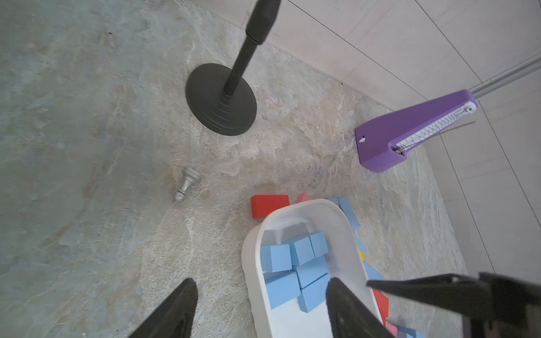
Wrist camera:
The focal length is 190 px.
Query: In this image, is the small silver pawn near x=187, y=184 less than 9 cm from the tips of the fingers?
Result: no
